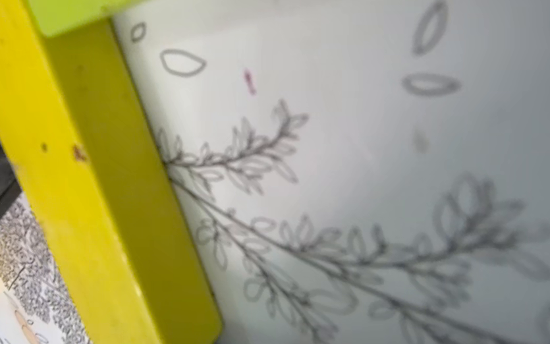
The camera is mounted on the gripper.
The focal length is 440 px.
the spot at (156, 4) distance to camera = 6.1cm
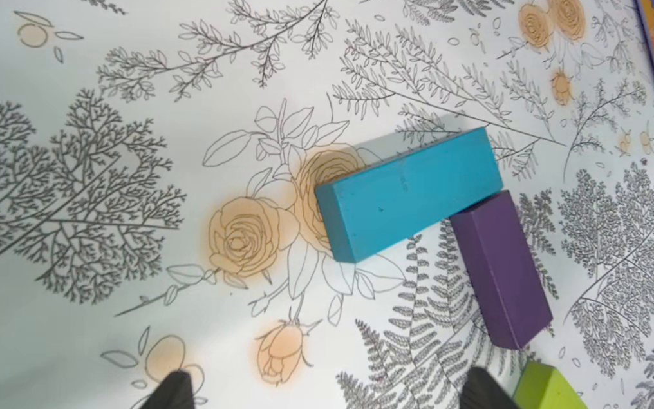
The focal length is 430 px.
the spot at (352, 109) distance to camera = 18.3cm
